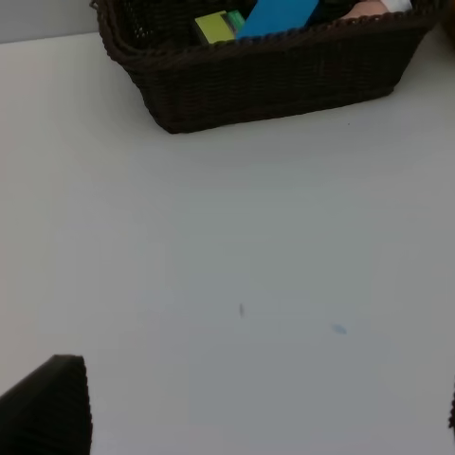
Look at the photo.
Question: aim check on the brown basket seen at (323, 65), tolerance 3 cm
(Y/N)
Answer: N

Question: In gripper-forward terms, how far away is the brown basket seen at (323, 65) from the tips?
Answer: about 40.4 cm

